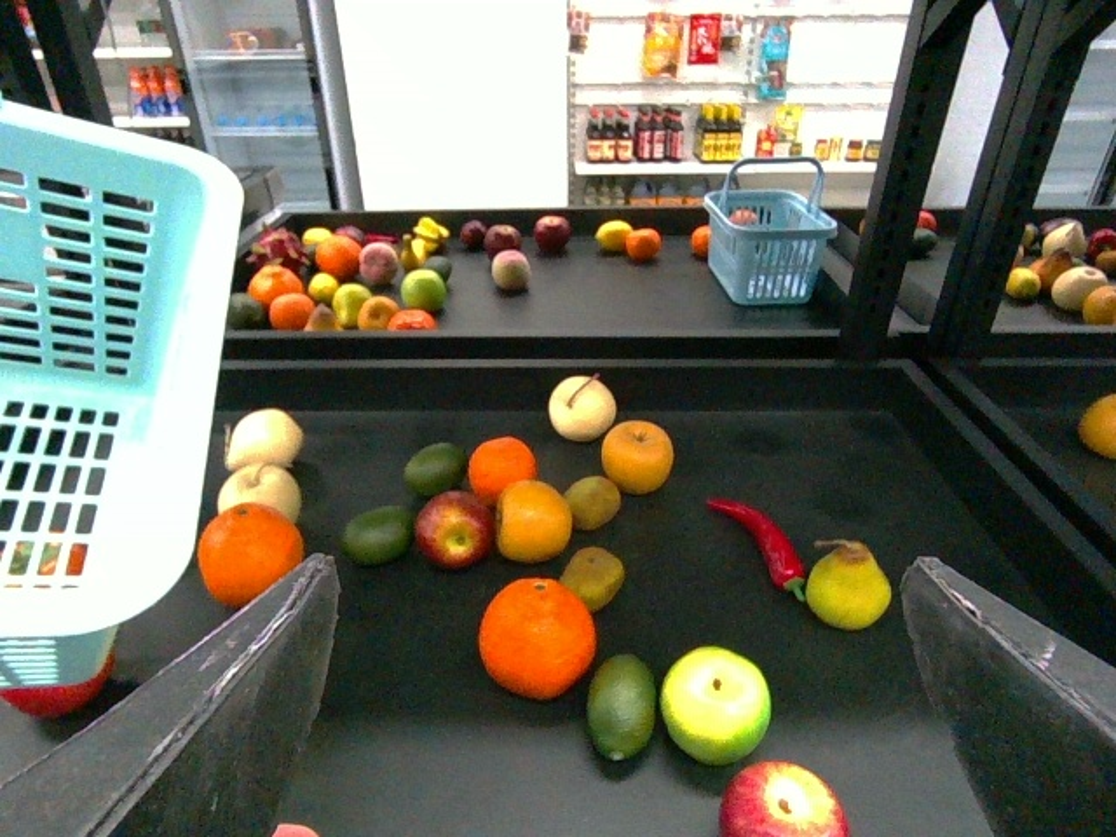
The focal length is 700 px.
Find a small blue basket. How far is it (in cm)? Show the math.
Position in the image: (768, 241)
Edge pixels: (712, 231), (836, 231)
Span in the image = 836 - 712 = 124 px
Actual span ≈ 24.8 cm
Depth = focal length × actual span / span in the image = 700 × 24.8 / 124 = 140.0 cm
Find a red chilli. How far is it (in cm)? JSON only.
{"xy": [759, 537], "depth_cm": 75.5}
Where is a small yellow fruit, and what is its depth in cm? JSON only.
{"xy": [612, 234], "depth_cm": 166.6}
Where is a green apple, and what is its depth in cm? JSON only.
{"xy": [715, 703], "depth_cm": 53.3}
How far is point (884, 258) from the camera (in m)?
0.98
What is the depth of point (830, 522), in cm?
79.6
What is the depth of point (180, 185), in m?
0.41
